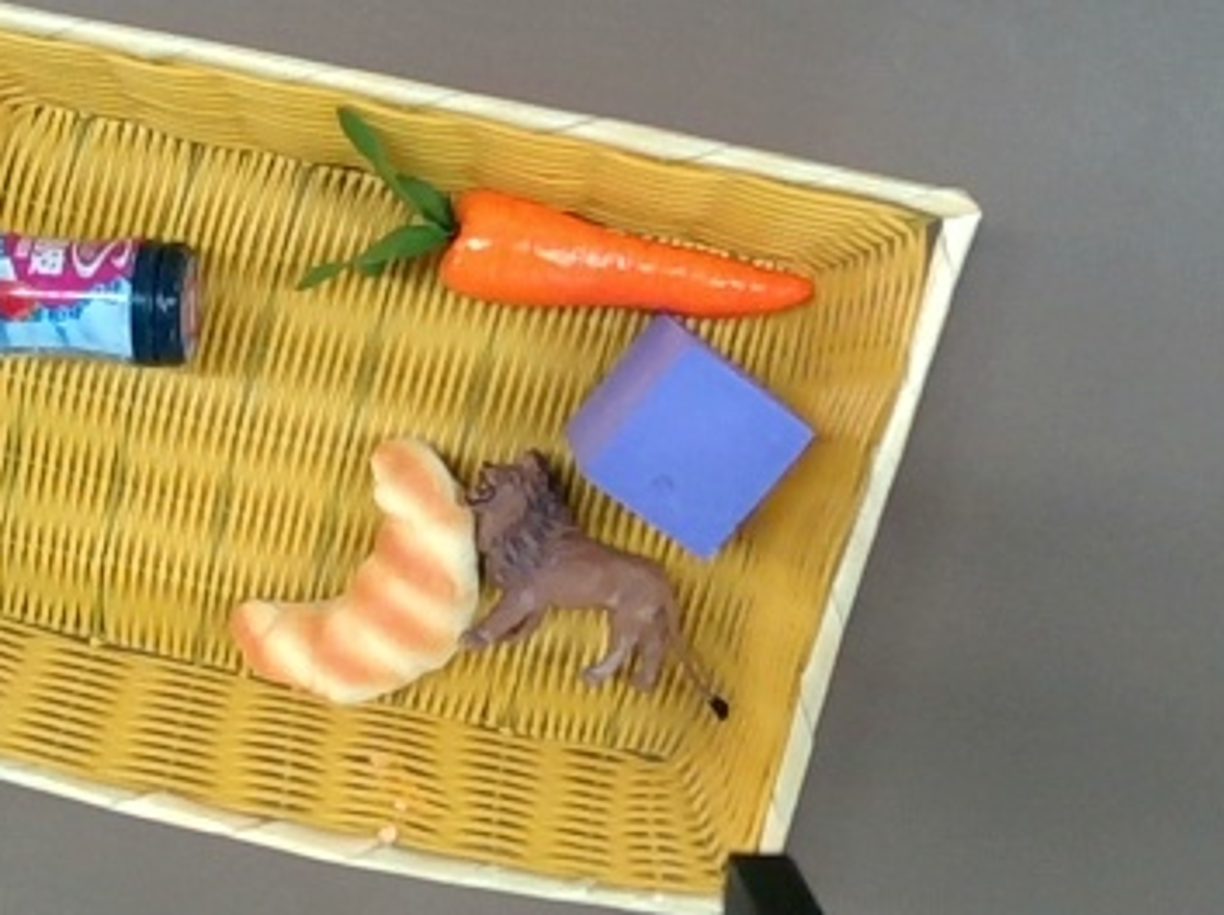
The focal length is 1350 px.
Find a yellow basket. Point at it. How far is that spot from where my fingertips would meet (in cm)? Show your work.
Where the fingertips would meet: pixel (343, 882), depth ~ 16.4 cm
Yellow basket: pixel (43, 535), depth ~ 56.1 cm
Forward = object depth - fingertip depth = 56.1 - 16.4 = 39.7 cm
Right of the fingertips ~ -15.2 cm
Down from the fingertips ~ 0.0 cm
Total distance = sqrt(forward**2 + right**2 + down**2) = sqrt(39.7**2 + (-15.2)**2 + 0.0**2) = 42.5 cm
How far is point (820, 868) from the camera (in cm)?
57.8
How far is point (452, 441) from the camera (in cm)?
54.5
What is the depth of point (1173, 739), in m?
0.558
